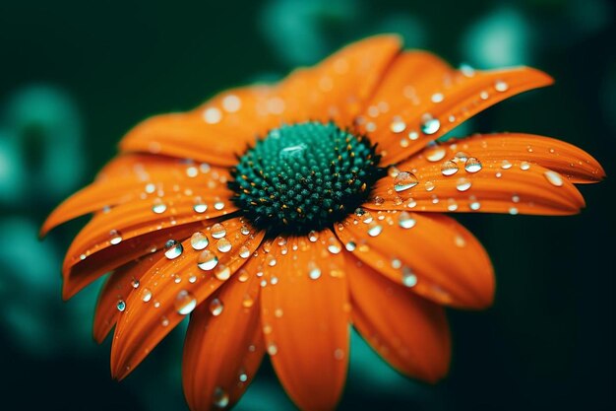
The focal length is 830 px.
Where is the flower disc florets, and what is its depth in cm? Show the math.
Pixel: (304, 176)
Edges: (233, 198), (379, 157)
Size in pixels = √((379 - 233)² + (198 - 157)²) = 152 px
Actual size ≈ 1.9 cm
Distance = focal length · actual size / size in pixels = 830 · 1.9 / 152 = 10.4 cm
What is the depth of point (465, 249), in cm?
8.5
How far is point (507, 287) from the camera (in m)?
0.107
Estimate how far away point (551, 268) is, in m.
0.106
